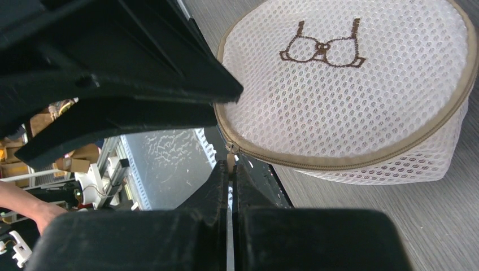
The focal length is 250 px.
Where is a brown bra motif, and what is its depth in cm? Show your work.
Pixel: (296, 53)
Opposite edges: (287, 45), (357, 42)
Apparent size = √((357 - 287)² + (45 - 42)²) = 70 px
Actual size ≈ 4.3 cm
Depth = focal length × actual size / apparent size = 250 × 4.3 / 70 = 15.4 cm
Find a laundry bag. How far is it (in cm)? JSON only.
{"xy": [353, 69], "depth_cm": 14.5}
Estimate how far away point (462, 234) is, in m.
0.22
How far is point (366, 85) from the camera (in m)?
0.14
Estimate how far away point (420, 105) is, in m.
0.13
